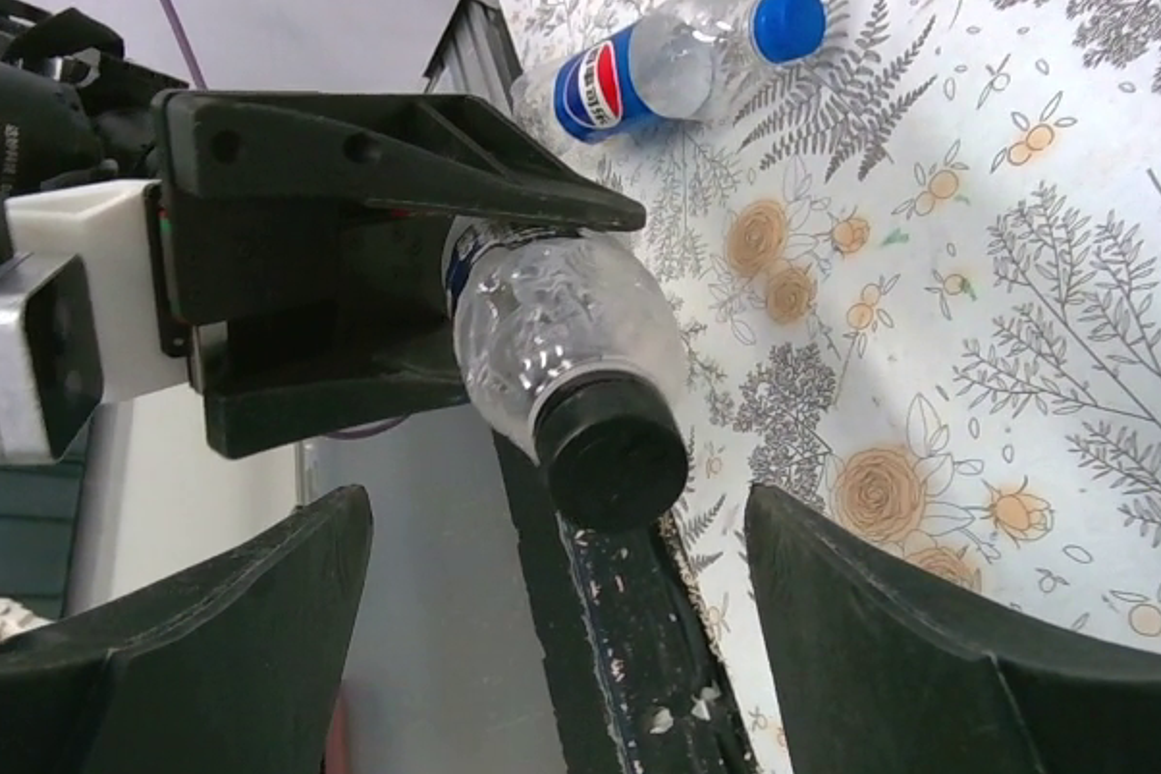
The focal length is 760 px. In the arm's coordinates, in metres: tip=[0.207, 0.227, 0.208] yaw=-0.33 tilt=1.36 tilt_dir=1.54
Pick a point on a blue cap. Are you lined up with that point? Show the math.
Blue cap: pixel (789, 16)
Spot straight below the gripper: (570, 501)
Error right in the picture ≈ -0.030 m, ignoring height (the point only appears right of the landing spot because of the viewpoint)
Error up in the picture ≈ 0.239 m
Picture right, in the arm's axes = (cos(yaw), sin(yaw)) = (cos(-0.33), sin(-0.33)) = (0.946, -0.324)
Picture up, in the arm's axes = (-sin(yaw), cos(yaw)) = (0.324, 0.946)
Move = error right × picture right + error up × picture up = -0.030 × (0.946, -0.324) + 0.239 × (0.324, 0.946) = (0.049, 0.236) m
Target = tip + move = (0.207, 0.227) + (0.049, 0.236) = (0.256, 0.463) m
Length of the move = √(0.049² + 0.236²) = 0.241 m
Lined up (within 0.02 m)? 0.241 ≥ 0.02, so no
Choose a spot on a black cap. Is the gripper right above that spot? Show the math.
Black cap: pixel (610, 450)
Spot straight below the gripper: (570, 501)
Error right in the picture ≈ 0.011 m
Error up in the picture ≈ 0.009 m
Picture right, in the arm's axes = (cos(yaw), sin(yaw)) = (cos(-0.33), sin(-0.33)) = (0.946, -0.324)
Picture up, in the arm's axes = (-sin(yaw), cos(yaw)) = (0.324, 0.946)
Move = error right × picture right + error up × picture up = 0.011 × (0.946, -0.324) + 0.009 × (0.324, 0.946) = (0.013, 0.005) m
Target = tip + move = (0.207, 0.227) + (0.013, 0.005) = (0.220, 0.232) m
Length of the move = √(0.013² + 0.005²) = 0.014 m
Lined up (within 0.02 m)? 0.014 < 0.02, so yes
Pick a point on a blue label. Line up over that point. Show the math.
Blue label: pixel (596, 105)
Spot straight below the gripper: (570, 501)
Error right in the picture ≈ -0.154 m, ignoring height (the point only appears right of the landing spot because of the viewpoint)
Error up in the picture ≈ 0.270 m
Picture right, in the arm's axes = (cos(yaw), sin(yaw)) = (cos(-0.33), sin(-0.33)) = (0.946, -0.324)
Picture up, in the arm's axes = (-sin(yaw), cos(yaw)) = (0.324, 0.946)
Move = error right × picture right + error up × picture up = -0.154 × (0.946, -0.324) + 0.270 × (0.324, 0.946) = (-0.058, 0.305) m
Target = tip + move = (0.207, 0.227) + (-0.058, 0.305) = (0.149, 0.532) m
Length of the move = √((-0.058)² + 0.305²) = 0.310 m
Lined up to begin with (within 0.02 m)? 0.310 ≥ 0.02, so no
